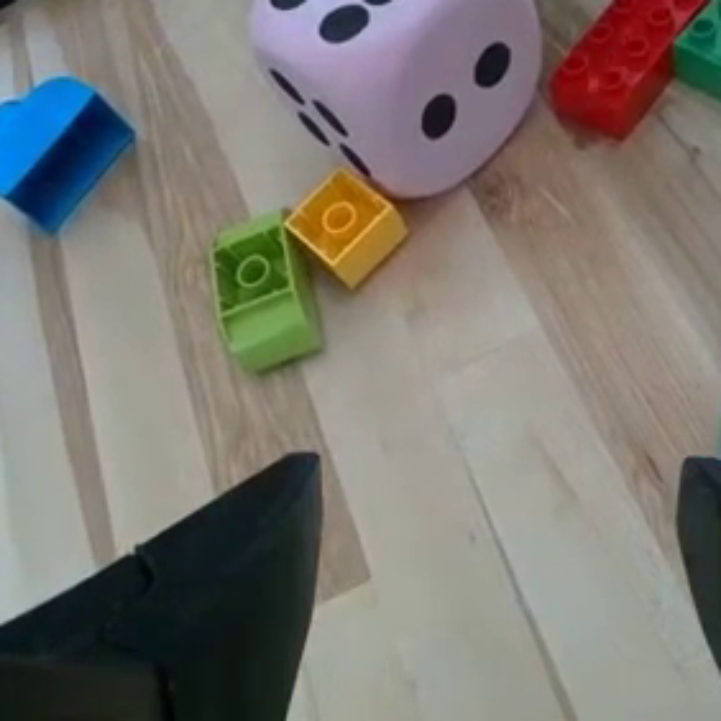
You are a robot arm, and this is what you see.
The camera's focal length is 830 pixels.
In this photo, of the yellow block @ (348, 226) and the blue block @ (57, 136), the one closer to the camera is the yellow block.
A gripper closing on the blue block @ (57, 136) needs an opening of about 5.4 cm.
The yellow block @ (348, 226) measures 3.8 cm across.
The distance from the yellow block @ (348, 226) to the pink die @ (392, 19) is 7.5 cm.
